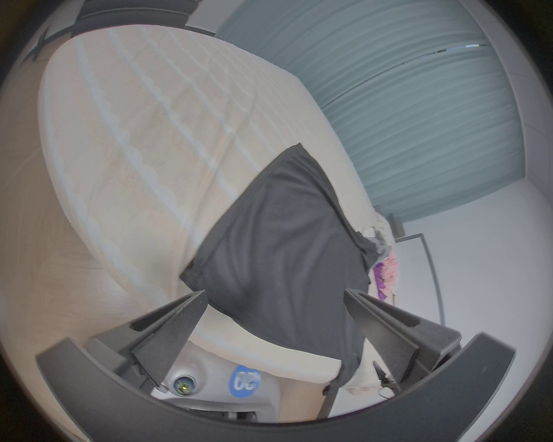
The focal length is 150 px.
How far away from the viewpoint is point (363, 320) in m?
0.066

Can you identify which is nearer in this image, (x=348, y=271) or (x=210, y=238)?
(x=210, y=238)

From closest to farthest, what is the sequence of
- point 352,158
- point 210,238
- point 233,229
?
point 210,238, point 233,229, point 352,158

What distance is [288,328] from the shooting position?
183mm

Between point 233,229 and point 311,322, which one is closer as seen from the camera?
point 233,229

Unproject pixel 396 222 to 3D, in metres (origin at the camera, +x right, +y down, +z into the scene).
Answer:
(1.572, 0.015, 1.618)

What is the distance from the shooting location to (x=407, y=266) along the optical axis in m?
1.173

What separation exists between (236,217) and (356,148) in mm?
1668

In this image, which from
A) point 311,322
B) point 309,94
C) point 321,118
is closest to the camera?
point 311,322

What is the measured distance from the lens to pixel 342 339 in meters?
0.279

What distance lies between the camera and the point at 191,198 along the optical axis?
15.2cm

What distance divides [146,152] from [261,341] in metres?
0.259

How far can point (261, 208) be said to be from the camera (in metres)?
0.216

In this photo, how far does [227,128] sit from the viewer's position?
216mm

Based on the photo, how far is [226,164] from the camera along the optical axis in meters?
0.200

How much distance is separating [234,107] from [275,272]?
307 mm

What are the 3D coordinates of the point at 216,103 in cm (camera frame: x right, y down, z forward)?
(-10.3, -20.7, 21.3)

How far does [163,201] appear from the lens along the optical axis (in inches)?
5.08

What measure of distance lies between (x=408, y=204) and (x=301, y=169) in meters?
1.962

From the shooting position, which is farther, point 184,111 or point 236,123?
point 236,123

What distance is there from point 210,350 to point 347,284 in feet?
1.191

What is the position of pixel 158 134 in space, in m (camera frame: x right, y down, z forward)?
(-0.137, -0.102, 0.134)

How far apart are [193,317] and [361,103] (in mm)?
1766
